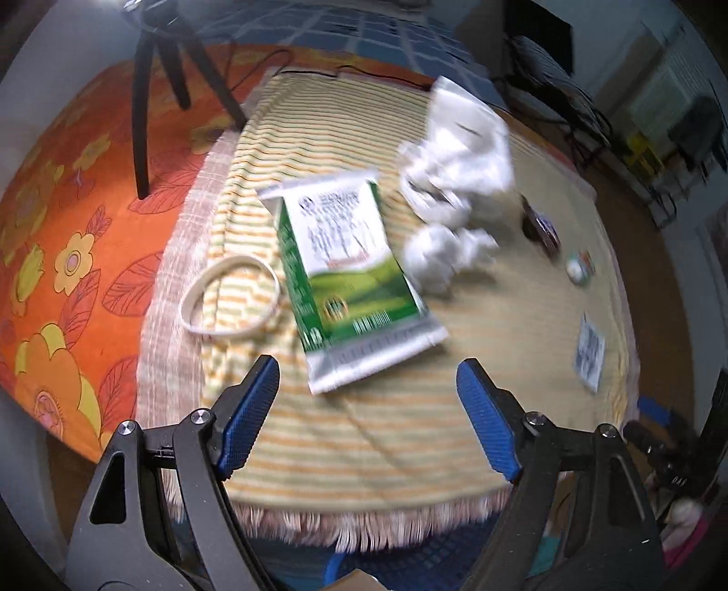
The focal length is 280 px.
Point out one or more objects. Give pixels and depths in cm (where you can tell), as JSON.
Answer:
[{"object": "white ring", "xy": [232, 296]}, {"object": "striped mat", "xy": [364, 446], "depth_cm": 16.7}, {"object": "orange flowered cloth", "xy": [68, 237]}]

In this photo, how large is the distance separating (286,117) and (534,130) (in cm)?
164.1

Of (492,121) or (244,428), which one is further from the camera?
(492,121)

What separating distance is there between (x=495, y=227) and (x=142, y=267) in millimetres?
339

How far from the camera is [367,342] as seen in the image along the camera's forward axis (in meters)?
0.168

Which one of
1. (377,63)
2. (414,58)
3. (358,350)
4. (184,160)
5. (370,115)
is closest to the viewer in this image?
(358,350)

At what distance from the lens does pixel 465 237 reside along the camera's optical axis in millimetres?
210

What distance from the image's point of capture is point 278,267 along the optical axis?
191 mm

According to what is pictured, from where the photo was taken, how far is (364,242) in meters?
0.185

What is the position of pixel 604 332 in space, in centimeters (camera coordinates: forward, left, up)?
(27.9, -33.1, -6.2)

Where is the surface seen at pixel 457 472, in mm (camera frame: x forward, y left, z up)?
(173, -71, -141)

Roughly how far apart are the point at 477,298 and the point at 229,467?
22.3 centimetres

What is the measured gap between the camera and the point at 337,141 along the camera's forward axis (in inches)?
10.07

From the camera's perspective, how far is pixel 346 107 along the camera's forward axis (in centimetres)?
28.4

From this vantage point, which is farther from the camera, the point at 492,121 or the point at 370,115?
the point at 370,115

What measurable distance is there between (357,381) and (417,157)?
7.45 inches

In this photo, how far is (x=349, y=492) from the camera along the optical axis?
0.152m

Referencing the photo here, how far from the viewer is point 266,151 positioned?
0.762 ft
